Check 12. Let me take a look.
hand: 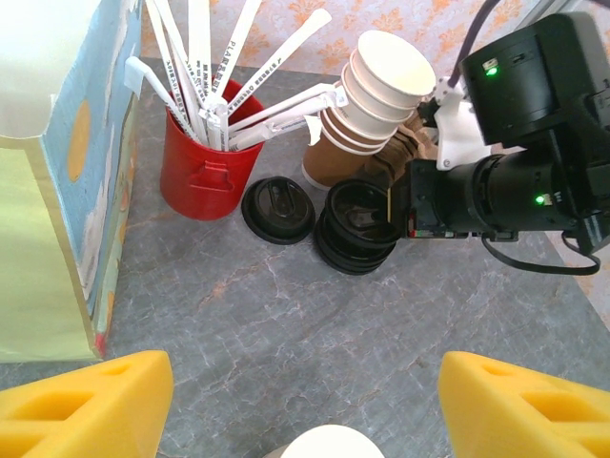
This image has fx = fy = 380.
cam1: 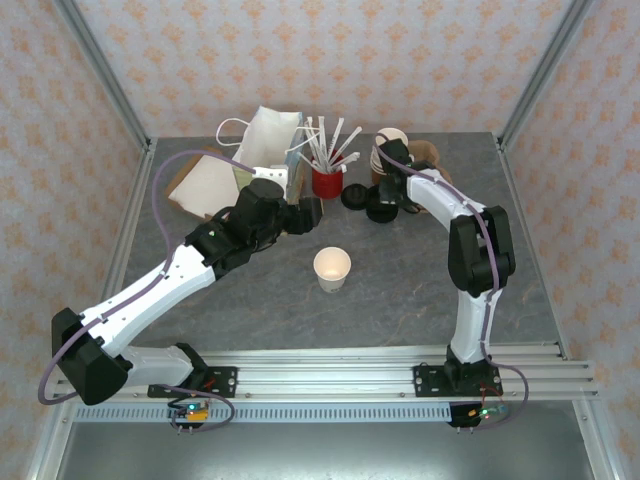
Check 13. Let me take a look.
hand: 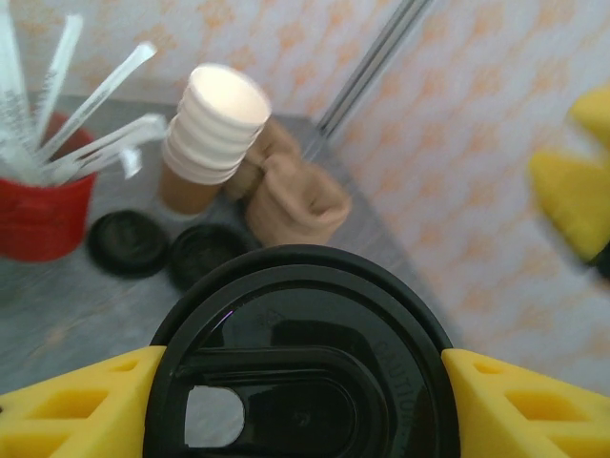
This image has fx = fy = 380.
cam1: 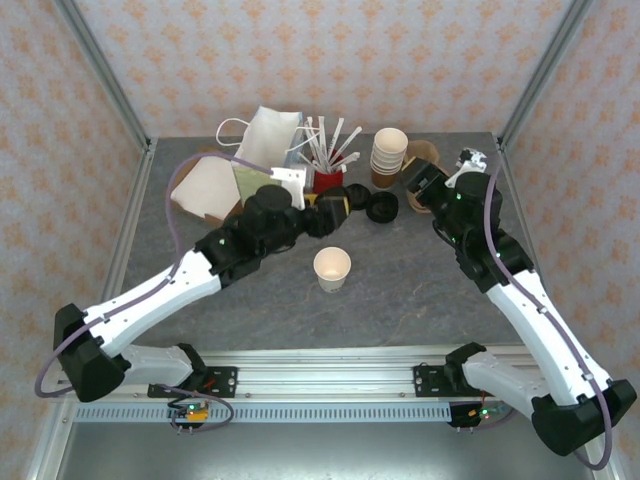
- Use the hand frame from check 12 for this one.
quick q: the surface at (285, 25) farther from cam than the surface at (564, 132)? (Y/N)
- Y
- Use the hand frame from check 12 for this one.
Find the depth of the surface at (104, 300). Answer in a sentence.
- The camera's distance to the surface at (104, 300) comes out to 27.7 cm.
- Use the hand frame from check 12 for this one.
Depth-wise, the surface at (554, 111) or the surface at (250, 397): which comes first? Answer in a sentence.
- The nearer to the camera, of the surface at (554, 111) and the surface at (250, 397), is the surface at (554, 111).
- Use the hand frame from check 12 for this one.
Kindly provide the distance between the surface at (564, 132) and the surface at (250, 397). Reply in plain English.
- Straight-line distance, the surface at (564, 132) to the surface at (250, 397): 31.2 cm.
